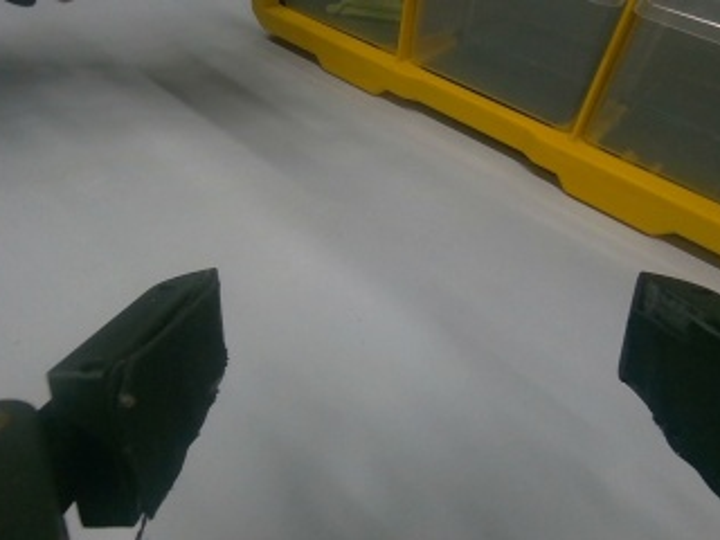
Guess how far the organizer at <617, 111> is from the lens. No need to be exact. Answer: Around 238 millimeters.
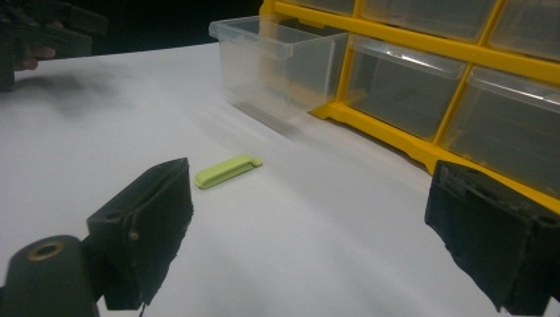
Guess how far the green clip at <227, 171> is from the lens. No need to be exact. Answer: Around 252 millimeters.
